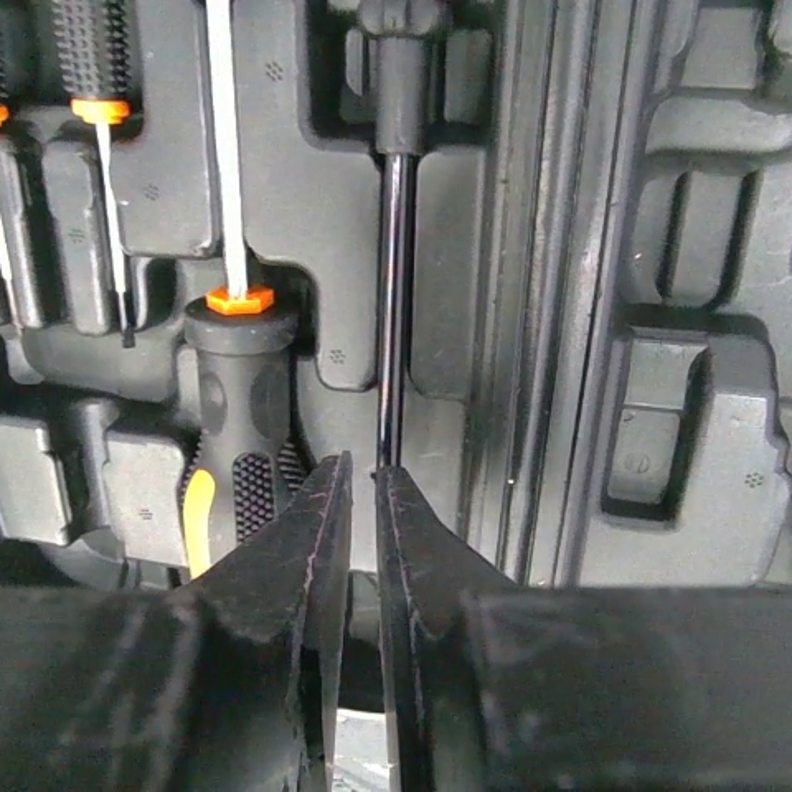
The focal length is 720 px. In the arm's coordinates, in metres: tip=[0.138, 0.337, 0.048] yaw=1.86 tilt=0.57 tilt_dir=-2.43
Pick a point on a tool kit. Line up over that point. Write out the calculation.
Tool kit: at (606, 256)
Spot straight below the gripper: (376, 453)
Error right in the picture ≈ 0.044 m
Error up in the picture ≈ 0.047 m
Picture right, in the arm's axes = (cos(yaw), sin(yaw)) = (cos(1.86), sin(1.86)) = (-0.285, 0.958)
Picture up, in the arm's axes = (-sin(yaw), cos(yaw)) = (-0.958, -0.285)
Move = error right × picture right + error up × picture up = 0.044 × (-0.285, 0.958) + 0.047 × (-0.958, -0.285) = (-0.058, 0.029) m
New position = tip + move = (0.138, 0.337) + (-0.058, 0.029) = (0.080, 0.366) m
Distance to move = √((-0.058)² + 0.029²) = 0.065 m
Already lined up (within 0.02 m)? 0.065 ≥ 0.02, so no
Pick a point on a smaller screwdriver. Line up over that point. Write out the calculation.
Smaller screwdriver: at (101, 45)
Spot straight below the gripper: (376, 453)
Error right in the picture ≈ -0.055 m
Error up in the picture ≈ 0.083 m
Picture right, in the arm's axes = (cos(yaw), sin(yaw)) = (cos(1.86), sin(1.86)) = (-0.285, 0.958)
Picture up, in the arm's axes = (-sin(yaw), cos(yaw)) = (-0.958, -0.285)
Move = error right × picture right + error up × picture up = -0.055 × (-0.285, 0.958) + 0.083 × (-0.958, -0.285) = (-0.064, -0.076) m
New position = tip + move = (0.138, 0.337) + (-0.064, -0.076) = (0.074, 0.261) m
Distance to move = √((-0.064)² + (-0.076)²) = 0.099 m
Already lined up (within 0.02 m)? 0.099 ≥ 0.02, so no
